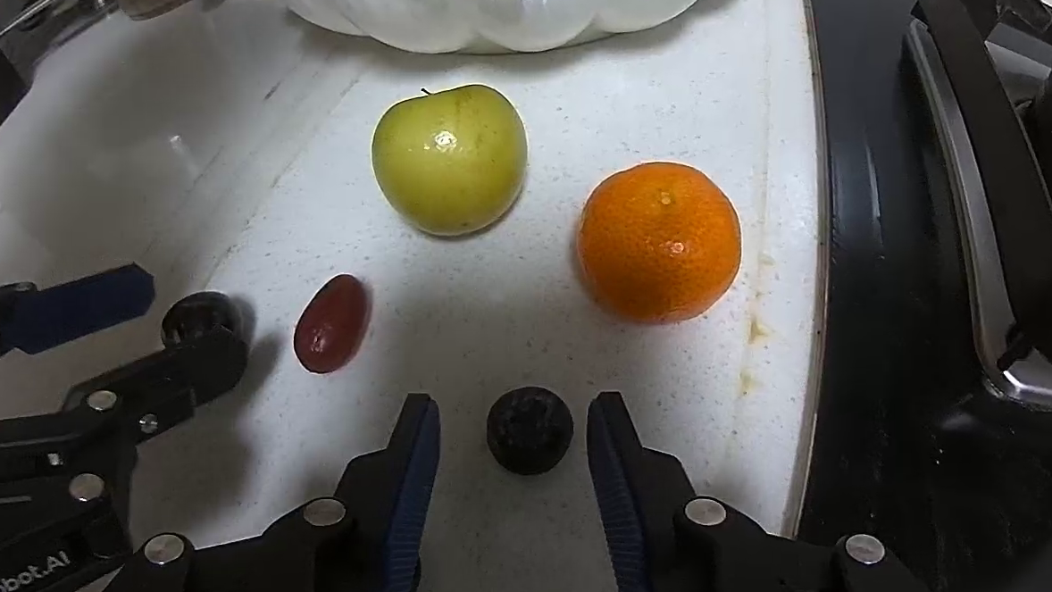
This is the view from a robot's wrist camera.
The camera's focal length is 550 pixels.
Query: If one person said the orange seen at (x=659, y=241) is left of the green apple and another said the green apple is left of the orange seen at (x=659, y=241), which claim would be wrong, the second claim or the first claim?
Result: the first claim
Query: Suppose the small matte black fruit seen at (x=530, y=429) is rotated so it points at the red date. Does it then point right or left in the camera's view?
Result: left
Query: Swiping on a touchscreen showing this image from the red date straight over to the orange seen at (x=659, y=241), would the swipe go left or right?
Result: right
